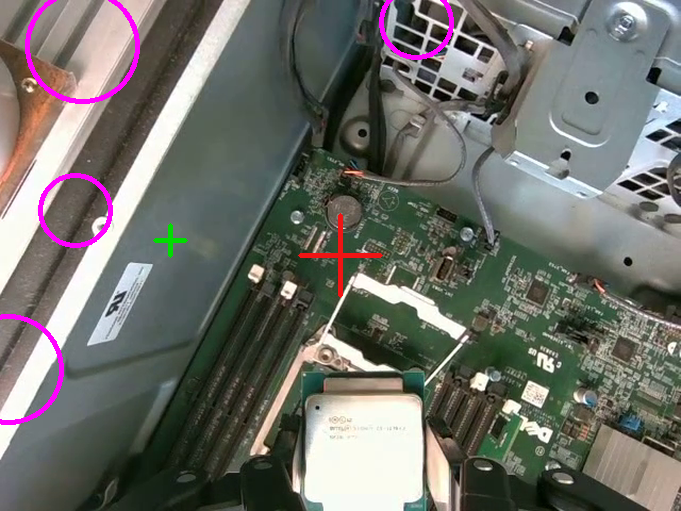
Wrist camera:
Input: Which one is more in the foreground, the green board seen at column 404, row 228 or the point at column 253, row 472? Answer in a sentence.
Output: Comparing how far the green board seen at column 404, row 228 and the point at column 253, row 472 are from the camera, the nearer is the point at column 253, row 472.
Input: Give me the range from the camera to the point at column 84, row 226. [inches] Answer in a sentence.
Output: The point at column 84, row 226 appears at a camera distance of 3.9 inches.
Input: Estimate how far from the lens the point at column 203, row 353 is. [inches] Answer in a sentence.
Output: The depth of the point at column 203, row 353 is 9.6 inches.
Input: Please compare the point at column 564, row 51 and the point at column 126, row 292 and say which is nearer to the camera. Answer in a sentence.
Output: Between the point at column 564, row 51 and the point at column 126, row 292, the one more in the foreground is the point at column 126, row 292.
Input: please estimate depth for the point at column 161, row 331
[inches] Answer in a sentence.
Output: Relative to the camera, the point at column 161, row 331 sits at a depth of 7.3 inches.
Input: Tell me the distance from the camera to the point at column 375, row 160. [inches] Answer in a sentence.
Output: Looking through the camera, the point at column 375, row 160 is about 10.3 inches away.
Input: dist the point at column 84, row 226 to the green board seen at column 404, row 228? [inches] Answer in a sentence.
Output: The direct distance between the point at column 84, row 226 and the green board seen at column 404, row 228 works out to 7.1 inches.
